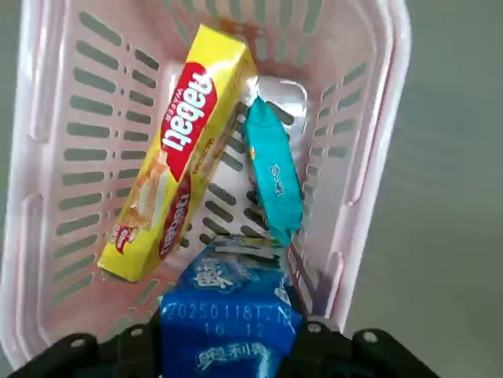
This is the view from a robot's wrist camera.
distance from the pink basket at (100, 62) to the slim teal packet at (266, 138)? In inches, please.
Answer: 5 in
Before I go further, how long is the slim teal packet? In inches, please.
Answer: 5 in
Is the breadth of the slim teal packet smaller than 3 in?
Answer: yes
